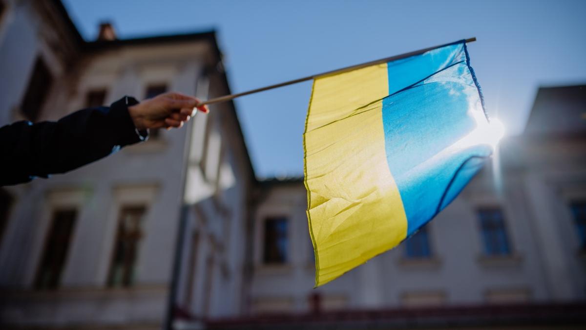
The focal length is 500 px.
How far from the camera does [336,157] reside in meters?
3.63

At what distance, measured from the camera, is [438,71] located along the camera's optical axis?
384 cm

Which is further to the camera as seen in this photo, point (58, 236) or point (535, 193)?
point (535, 193)

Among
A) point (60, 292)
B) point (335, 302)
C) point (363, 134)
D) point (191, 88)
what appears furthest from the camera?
point (335, 302)

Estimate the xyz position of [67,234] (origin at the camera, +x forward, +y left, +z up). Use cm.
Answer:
(1262, 574, -177)

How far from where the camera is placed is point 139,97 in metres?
14.1

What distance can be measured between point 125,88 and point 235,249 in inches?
273

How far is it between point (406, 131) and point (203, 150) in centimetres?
1139

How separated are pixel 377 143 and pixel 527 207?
689 inches

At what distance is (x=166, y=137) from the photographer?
13.2 meters

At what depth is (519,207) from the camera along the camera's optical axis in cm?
1906

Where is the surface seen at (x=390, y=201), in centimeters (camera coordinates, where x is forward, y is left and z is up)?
(360, -71, -27)

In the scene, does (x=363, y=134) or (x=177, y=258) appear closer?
(x=363, y=134)

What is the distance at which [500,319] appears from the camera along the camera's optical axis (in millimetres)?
11422

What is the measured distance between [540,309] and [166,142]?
33.3 ft

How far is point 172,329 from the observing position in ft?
35.7

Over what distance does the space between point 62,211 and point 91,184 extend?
3.35 ft

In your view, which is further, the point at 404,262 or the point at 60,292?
the point at 404,262

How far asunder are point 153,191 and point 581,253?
14.7 metres

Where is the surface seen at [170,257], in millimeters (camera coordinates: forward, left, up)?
(11523, 2859, -2148)

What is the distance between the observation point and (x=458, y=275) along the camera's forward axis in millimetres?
18188

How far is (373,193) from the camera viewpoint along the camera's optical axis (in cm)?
359

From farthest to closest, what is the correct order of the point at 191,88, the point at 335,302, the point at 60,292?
the point at 335,302, the point at 191,88, the point at 60,292
